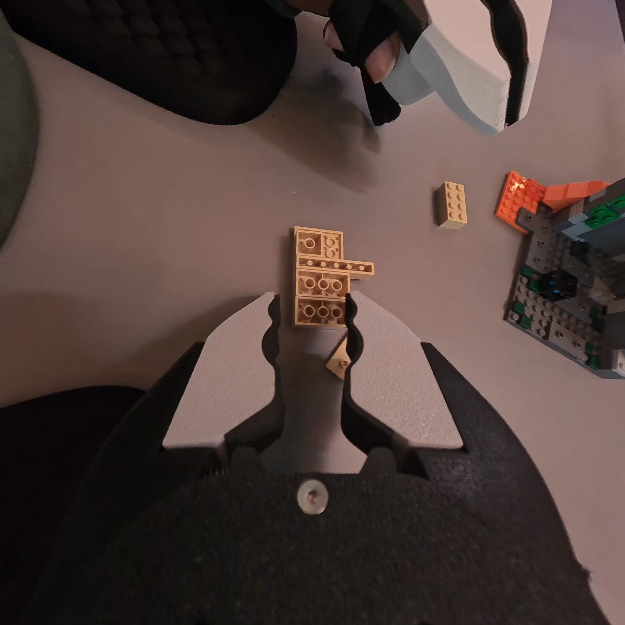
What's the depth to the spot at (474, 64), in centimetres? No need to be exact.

11cm

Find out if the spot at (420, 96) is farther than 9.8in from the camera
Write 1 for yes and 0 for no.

0

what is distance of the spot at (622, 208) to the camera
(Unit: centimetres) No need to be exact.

18cm

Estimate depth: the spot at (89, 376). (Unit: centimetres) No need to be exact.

13cm

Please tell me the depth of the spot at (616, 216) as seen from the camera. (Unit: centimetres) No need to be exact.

19cm

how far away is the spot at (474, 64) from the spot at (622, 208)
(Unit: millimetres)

167mm

